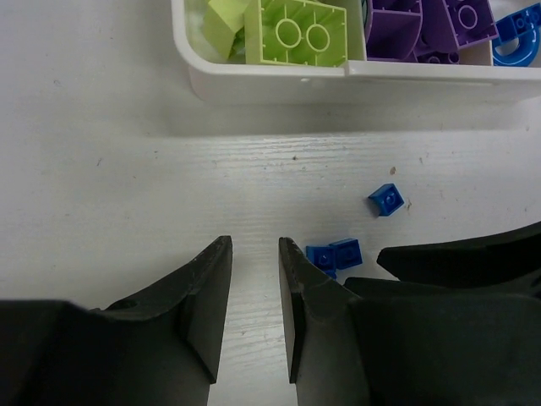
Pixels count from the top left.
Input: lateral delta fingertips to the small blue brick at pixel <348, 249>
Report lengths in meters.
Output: Right by 0.053 m
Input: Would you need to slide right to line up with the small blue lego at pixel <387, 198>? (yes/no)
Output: Yes
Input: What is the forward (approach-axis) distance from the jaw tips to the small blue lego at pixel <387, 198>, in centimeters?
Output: 5.5 cm
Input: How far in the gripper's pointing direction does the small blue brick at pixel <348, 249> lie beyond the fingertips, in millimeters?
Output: 27 mm
